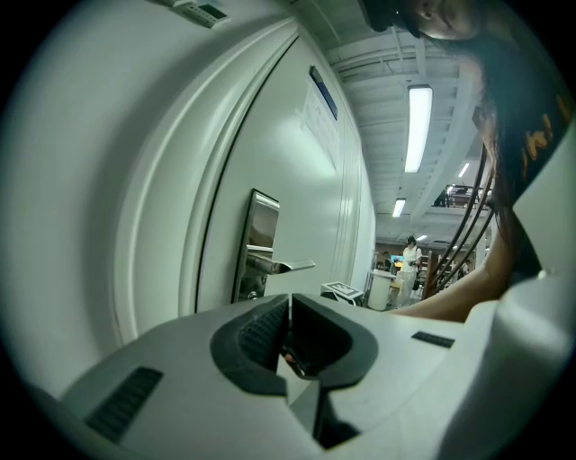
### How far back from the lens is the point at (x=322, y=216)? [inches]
About 18.8 in

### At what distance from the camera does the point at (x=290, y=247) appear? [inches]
About 13.1 in

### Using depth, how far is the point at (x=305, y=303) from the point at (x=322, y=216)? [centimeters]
About 41.7 cm

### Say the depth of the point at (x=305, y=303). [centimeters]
About 8.8 cm

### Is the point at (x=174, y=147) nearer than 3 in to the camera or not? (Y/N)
N

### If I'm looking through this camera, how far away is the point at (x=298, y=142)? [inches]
About 13.0 in

